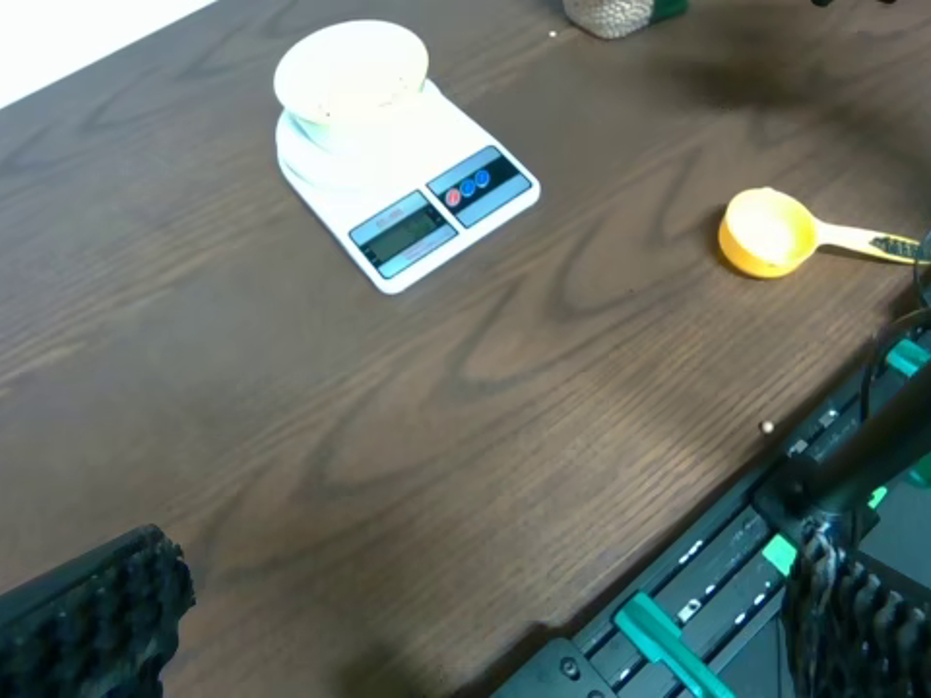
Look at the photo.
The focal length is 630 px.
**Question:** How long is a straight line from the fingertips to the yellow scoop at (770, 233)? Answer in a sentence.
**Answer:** The gap from the gripper tips to the yellow scoop at (770, 233) is around 42.5 cm.

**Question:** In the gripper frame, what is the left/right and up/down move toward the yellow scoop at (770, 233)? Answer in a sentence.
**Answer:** The alignment correction needed for the yellow scoop at (770, 233) in gripper coordinates is 20.1 cm right and 5.1 cm down.

